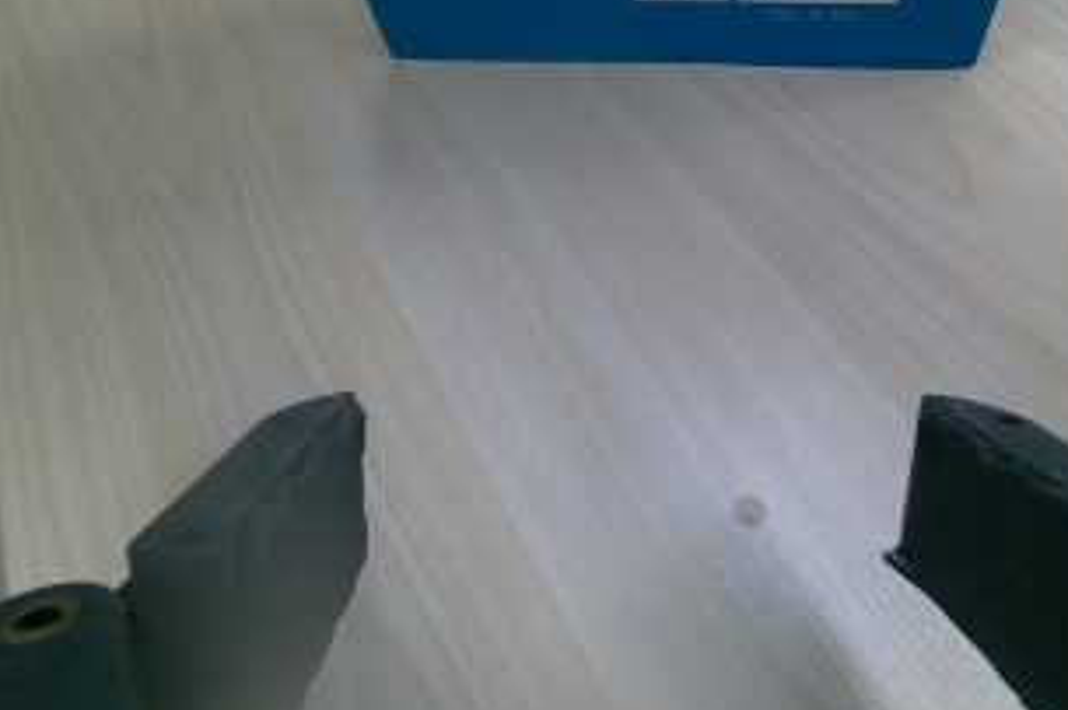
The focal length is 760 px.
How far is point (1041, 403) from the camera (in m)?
0.152
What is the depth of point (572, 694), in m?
0.141
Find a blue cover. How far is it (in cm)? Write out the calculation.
Pixel: (845, 19)
Endpoints: (379, 20), (989, 20)
Size in pixels = 989 - 379 = 610 px
Actual size ≈ 16.9 cm
Distance from the camera = focal length · actual size / size in pixels = 760 · 16.9 / 610 = 21.1 cm
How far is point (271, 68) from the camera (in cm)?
25.4
